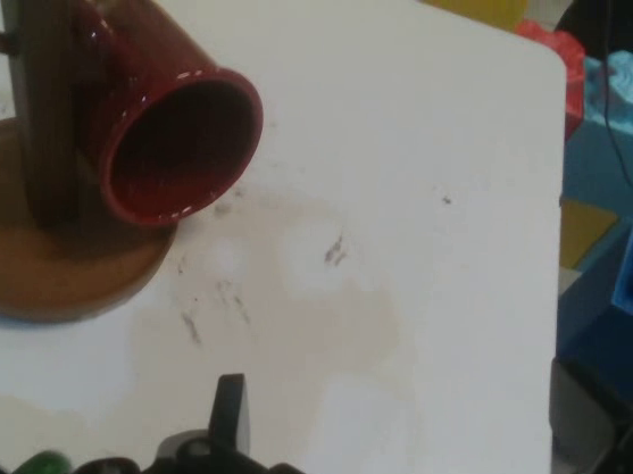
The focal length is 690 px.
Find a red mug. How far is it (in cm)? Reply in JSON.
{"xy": [169, 122], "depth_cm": 42.8}
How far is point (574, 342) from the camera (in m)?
0.703
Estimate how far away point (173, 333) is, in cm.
40.2
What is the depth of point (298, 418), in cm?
38.7
